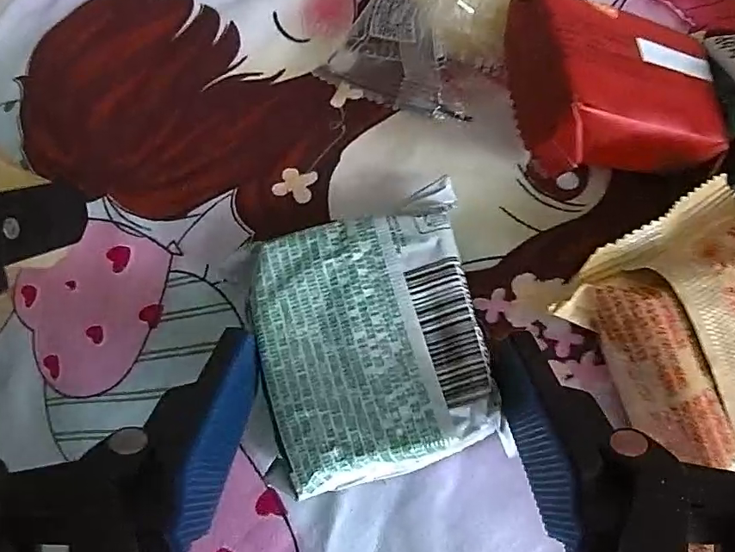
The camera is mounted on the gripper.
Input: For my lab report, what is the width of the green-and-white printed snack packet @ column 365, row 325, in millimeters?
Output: Around 49 millimeters
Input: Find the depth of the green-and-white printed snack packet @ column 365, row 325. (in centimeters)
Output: Around 11.4 centimeters
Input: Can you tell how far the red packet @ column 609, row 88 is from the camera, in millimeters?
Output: Around 119 millimeters
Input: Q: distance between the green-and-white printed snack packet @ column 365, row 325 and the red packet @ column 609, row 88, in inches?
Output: Around 3.2 inches
